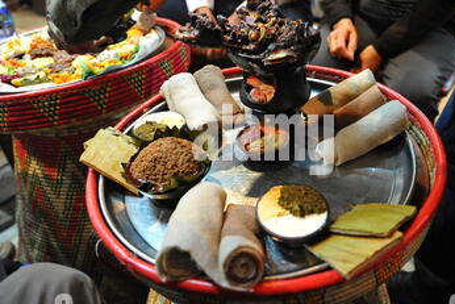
Operator: the small metal dish located at column 297, row 238 how wide
Robot: Around 9.8 centimeters.
Operator: how long is the plate of food located at column 258, row 182
Robot: Around 54.4 centimeters.
Operator: How long is the red rimmed tray located at column 316, row 278 please?
Robot: Around 49.9 centimeters.
